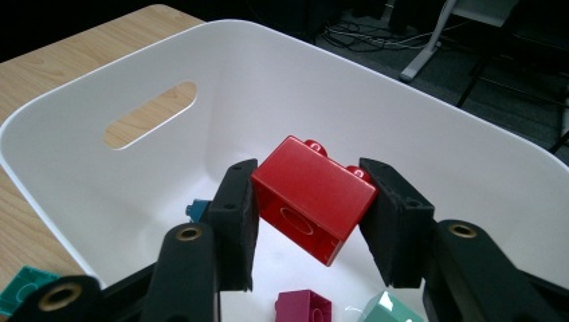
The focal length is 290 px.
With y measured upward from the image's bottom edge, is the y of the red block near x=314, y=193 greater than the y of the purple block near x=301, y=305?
yes
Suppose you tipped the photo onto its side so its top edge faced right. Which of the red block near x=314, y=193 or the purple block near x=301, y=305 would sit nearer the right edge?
the red block
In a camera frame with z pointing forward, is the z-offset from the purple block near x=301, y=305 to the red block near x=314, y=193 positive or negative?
negative
